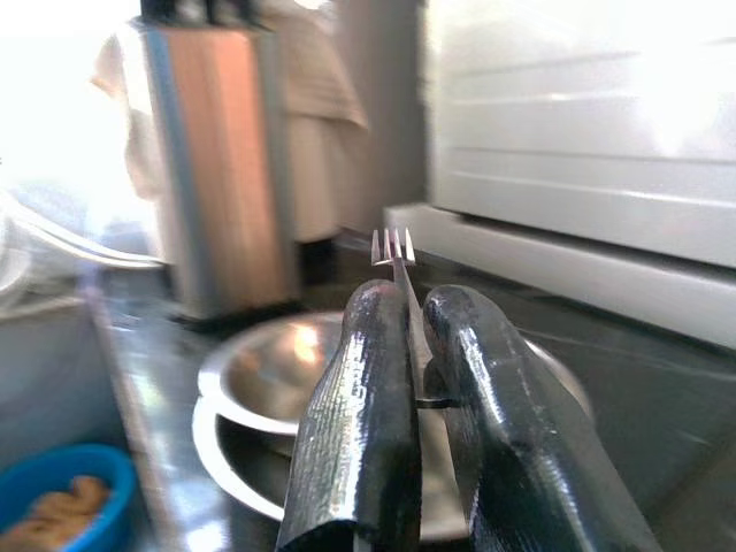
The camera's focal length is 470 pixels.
Is the gap between the camera and the surface at (x=196, y=324) smaller than 7.4 in? (Y/N)

N

Is the gap between the camera and the surface at (x=316, y=334) smaller than 20 in? (Y/N)

Y

Is the gap between the camera and the surface at (x=67, y=291) smaller than 13 in? (Y/N)

N

Is the gap between the camera and the surface at (x=268, y=373) smaller than 20 in? (Y/N)

Y

Is the gap between the camera and the surface at (x=62, y=385) smaller than 9 in? (Y/N)

N

